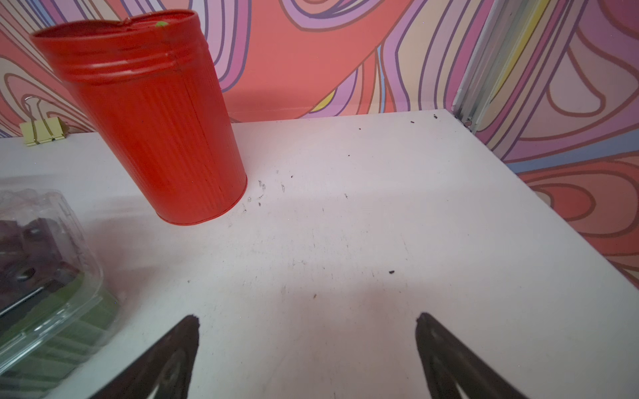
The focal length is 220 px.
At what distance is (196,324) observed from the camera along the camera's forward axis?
9.5 cm

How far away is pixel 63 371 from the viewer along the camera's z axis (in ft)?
0.474

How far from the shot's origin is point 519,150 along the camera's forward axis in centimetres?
32.2

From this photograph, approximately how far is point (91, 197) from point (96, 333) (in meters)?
0.193

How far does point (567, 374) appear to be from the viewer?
13.9 centimetres

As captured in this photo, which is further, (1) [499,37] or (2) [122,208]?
(1) [499,37]

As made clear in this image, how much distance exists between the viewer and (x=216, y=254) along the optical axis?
0.210 meters

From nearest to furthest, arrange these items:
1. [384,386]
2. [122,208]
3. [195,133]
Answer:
1. [384,386]
2. [195,133]
3. [122,208]

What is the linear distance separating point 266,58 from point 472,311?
39.5 cm

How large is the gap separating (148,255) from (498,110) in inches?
20.03

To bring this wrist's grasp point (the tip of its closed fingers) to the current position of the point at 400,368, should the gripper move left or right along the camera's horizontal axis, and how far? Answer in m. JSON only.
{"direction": "right", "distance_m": 0.059}

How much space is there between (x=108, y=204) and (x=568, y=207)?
541mm

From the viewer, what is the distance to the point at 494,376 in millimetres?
62

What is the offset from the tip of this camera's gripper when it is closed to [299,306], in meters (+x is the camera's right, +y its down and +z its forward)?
(-0.008, 0.027, 0.079)

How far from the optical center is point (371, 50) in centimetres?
35.7

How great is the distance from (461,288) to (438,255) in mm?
29

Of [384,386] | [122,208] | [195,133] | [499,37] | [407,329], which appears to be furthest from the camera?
[499,37]

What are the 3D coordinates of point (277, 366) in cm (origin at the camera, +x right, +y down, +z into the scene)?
(-2.0, 10.4, 14.8)

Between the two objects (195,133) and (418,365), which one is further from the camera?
(195,133)

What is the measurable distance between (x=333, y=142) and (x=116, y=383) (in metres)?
0.313

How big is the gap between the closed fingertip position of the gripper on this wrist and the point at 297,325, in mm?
79

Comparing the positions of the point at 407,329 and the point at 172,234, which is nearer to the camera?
the point at 407,329

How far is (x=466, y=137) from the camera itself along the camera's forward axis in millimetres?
323

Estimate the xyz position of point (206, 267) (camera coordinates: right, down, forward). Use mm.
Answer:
(-91, 57, 201)

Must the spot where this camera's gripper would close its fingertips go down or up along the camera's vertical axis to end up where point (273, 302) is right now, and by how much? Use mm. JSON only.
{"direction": "down", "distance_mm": 25}

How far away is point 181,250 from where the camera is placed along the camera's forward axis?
21.5cm

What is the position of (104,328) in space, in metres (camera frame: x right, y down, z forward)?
(-0.145, 0.085, 0.159)
